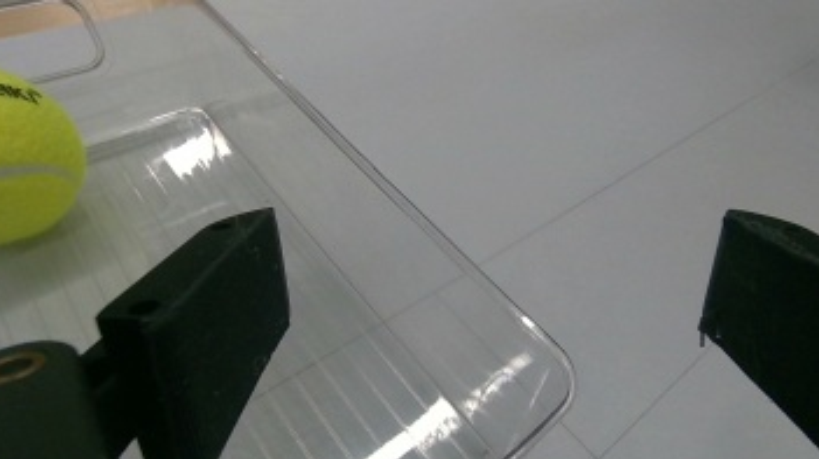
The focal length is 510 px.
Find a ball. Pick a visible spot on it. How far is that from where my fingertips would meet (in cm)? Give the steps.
Where the fingertips would meet: at (486, 257), depth ≈ 10.8 cm
Ball: at (12, 150), depth ≈ 17.3 cm
Ahead = object depth − fingertip depth = 17.3 − 10.8 = 6.5 cm
Right of the fingertips ≈ -16.0 cm
Down from the fingertips ≈ -4.0 cm
Total distance = √(ahead² + right² + down²) = √(6.5² + (-16.0)² + (-4.0)²) = 17.7 cm
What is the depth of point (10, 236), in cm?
19.0
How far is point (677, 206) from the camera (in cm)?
26.5
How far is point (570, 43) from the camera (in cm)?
36.4
